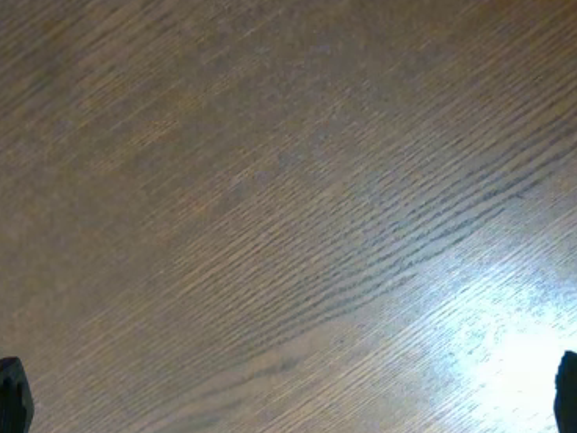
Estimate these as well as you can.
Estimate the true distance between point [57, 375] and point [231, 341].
Approx. 88 millimetres

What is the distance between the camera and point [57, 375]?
Approx. 252 millimetres

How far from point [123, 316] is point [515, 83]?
Approx. 229 millimetres

